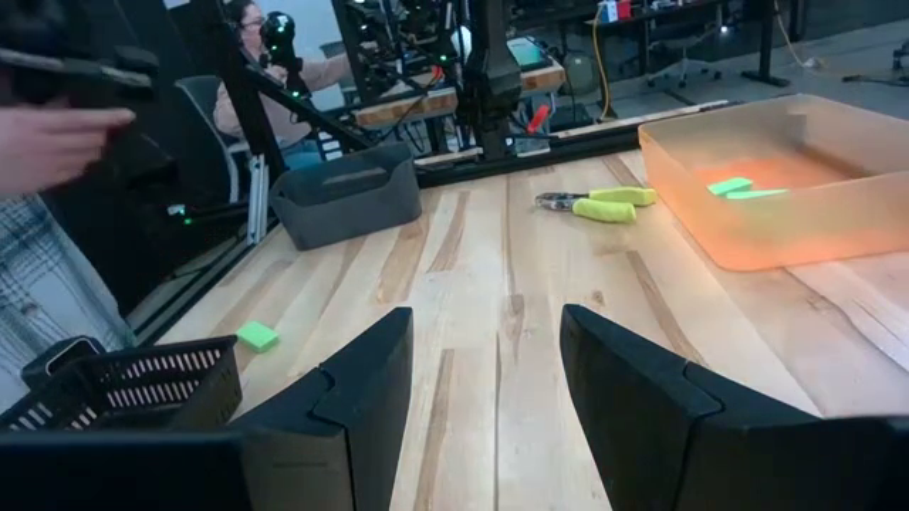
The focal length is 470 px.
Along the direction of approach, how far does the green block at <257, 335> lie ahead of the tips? 0.282 m forward.
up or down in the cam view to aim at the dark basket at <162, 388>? It has to go down to point at the dark basket at <162, 388>.
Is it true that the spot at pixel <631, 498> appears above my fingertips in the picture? No.
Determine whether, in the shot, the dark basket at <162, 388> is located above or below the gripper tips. In the shot, the dark basket at <162, 388> is below the gripper tips.
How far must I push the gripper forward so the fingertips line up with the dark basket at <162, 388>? Close to 0.212 m.
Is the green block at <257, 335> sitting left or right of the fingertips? Left, I think.
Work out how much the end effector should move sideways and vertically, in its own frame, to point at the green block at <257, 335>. To line the gripper up with the green block at <257, 335> in its own frame, it should move 0.194 m left and 0.165 m down.
